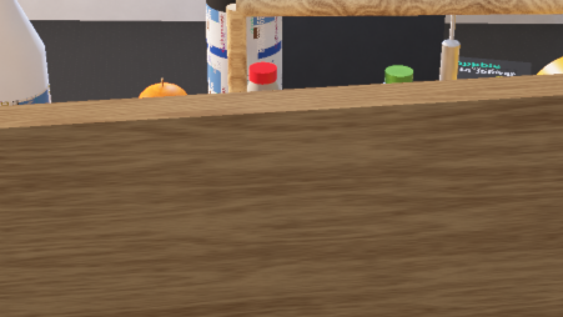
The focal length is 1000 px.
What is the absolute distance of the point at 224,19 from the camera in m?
1.12

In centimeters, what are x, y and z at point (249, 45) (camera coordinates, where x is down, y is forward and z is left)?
(-12.7, 112.9, 3.7)

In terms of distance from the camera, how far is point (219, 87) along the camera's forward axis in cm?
116.7

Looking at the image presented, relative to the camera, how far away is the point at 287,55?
8.301ft

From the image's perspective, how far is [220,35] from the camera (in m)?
1.13

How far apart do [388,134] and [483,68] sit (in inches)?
19.91

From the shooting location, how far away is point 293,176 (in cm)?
40.8

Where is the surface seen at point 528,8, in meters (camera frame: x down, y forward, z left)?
(-0.100, 0.684, -0.164)

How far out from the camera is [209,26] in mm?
1144

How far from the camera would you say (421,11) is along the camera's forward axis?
685 millimetres

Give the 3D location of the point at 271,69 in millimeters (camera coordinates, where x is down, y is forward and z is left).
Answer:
(-95, 1070, 11)

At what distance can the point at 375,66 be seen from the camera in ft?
8.46

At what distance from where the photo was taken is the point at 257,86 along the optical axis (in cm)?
107.0
